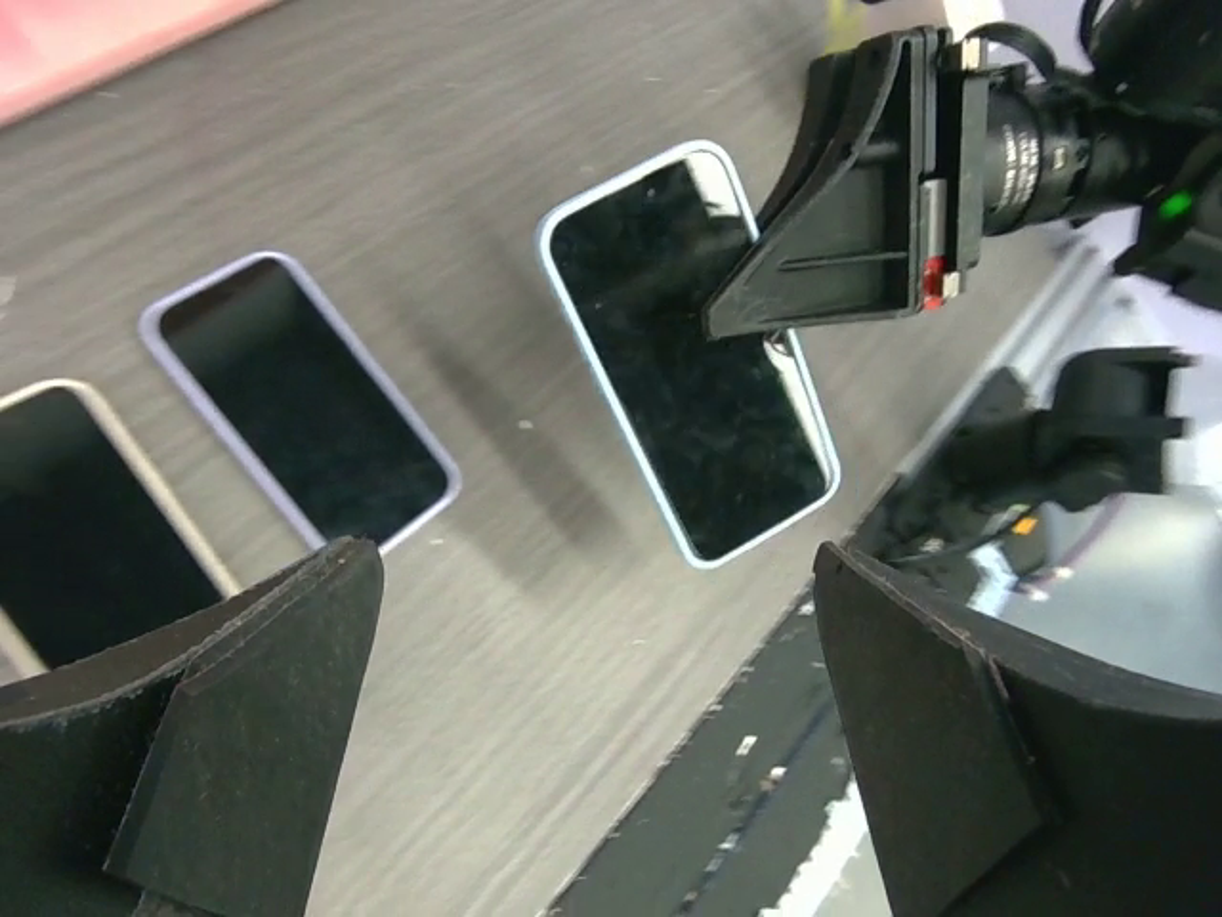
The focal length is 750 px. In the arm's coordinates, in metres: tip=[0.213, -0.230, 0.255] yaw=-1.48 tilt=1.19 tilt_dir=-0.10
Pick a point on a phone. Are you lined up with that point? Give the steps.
Phone: at (722, 425)
Where the gripper would land if lowered vertically: (384, 620)
Gap right in the picture ~ 0.107 m
Gap up in the picture ~ 0.075 m
Picture right, in the arm's axes = (cos(yaw), sin(yaw)) = (cos(-1.48), sin(-1.48)) = (0.091, -0.996)
Picture up, in the arm's axes = (-sin(yaw), cos(yaw)) = (0.996, 0.091)
Move = gap right * picture right + gap up * picture up = 0.107 * (0.091, -0.996) + 0.075 * (0.996, 0.091) = (0.084, -0.100) m
Target = tip + move = (0.213, -0.230) + (0.084, -0.100) = (0.297, -0.330) m
Length of the move = sqrt(0.084**2 + (-0.100)**2) = 0.131 m
Lined up (within 0.02 m)? 0.131 >= 0.02, so no
